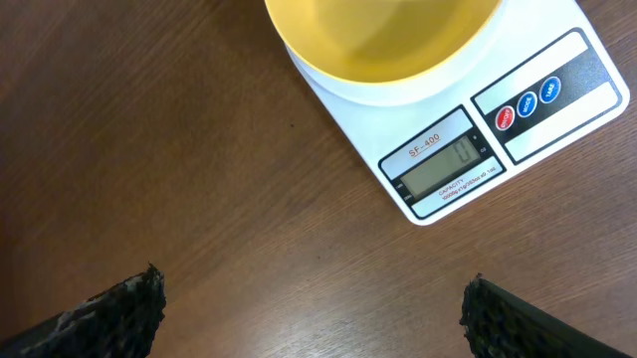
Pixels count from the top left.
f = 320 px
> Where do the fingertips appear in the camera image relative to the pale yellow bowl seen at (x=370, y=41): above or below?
below
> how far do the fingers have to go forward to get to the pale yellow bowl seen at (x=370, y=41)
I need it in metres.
0.143
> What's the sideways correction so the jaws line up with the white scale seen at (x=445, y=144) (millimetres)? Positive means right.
86
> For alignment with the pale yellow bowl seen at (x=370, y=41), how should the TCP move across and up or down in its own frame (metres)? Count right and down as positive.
0.032, -0.062
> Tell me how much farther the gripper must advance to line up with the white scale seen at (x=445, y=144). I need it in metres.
0.136
